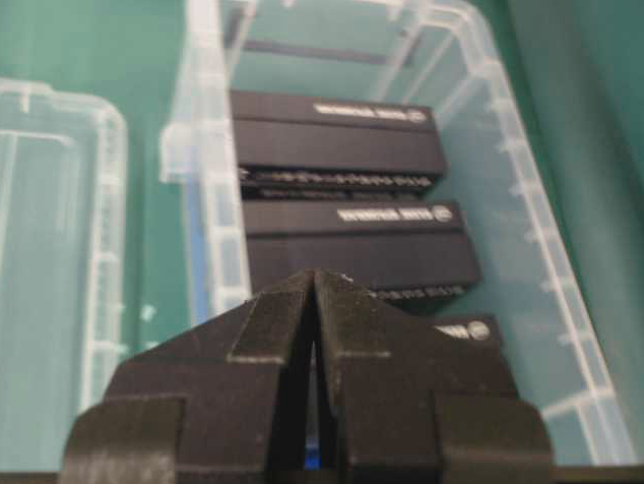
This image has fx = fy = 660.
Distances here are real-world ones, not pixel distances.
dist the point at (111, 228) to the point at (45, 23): 7.4 in
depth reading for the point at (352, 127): 15.9 in
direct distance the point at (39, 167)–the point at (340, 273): 9.3 in
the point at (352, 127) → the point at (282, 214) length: 3.2 in
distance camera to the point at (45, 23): 20.0 in
